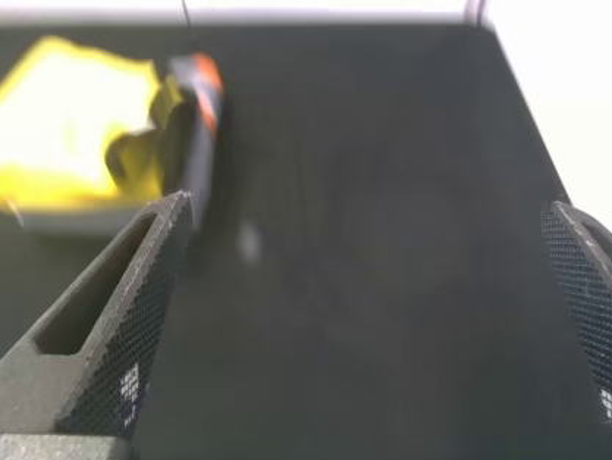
From where the camera is, is the spot at (600, 285) the more distant one compared to the grey towel at (79, 218)? Write 1 for yes and 0 for no.
0
distance from the yellow towel at (57, 150) to the spot at (558, 31)?
around 51.0cm
Please identify which of the yellow towel at (57, 150) and the spot at (581, 31) is nearest the camera.
the yellow towel at (57, 150)
What's the camera's distance to the spot at (558, 31)?
around 51.0cm
Looking at this photo, is the spot at (360, 84) or the spot at (295, 178) farther from where the picture was taken?
the spot at (360, 84)
need distance the spot at (492, 149) to the grey towel at (79, 218)
around 39.1cm
